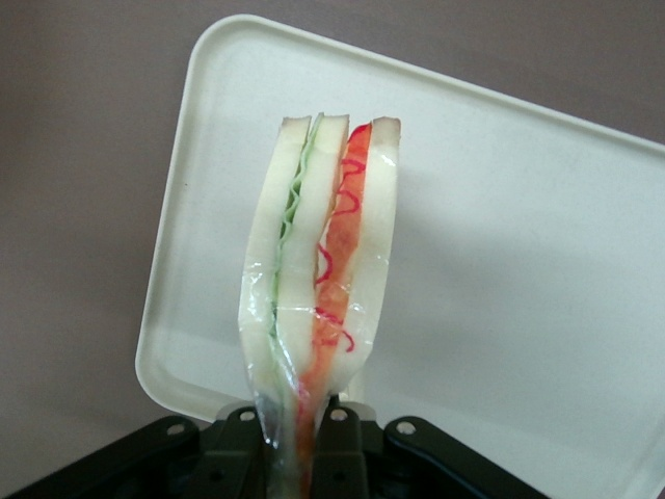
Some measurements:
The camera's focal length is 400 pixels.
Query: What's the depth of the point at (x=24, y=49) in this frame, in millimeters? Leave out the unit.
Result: 247
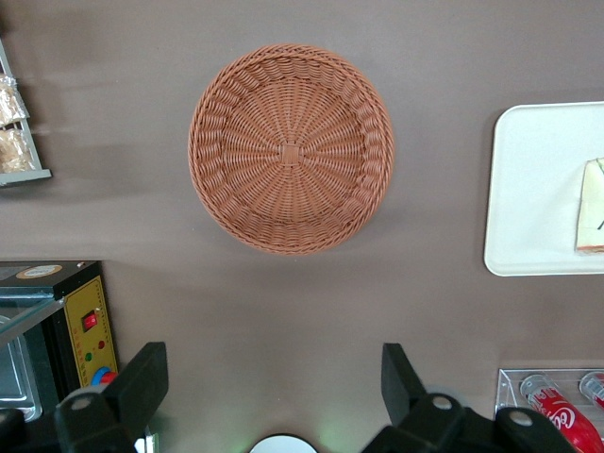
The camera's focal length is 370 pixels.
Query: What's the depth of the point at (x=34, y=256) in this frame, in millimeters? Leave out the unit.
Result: 640
